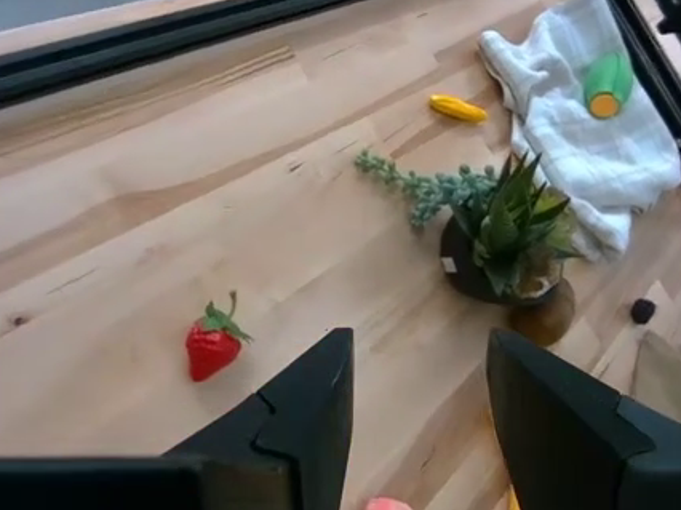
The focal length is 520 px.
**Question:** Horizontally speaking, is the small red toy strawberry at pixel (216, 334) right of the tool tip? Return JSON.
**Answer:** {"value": false}

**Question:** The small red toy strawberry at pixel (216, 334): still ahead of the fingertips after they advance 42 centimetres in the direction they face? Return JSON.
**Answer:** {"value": false}

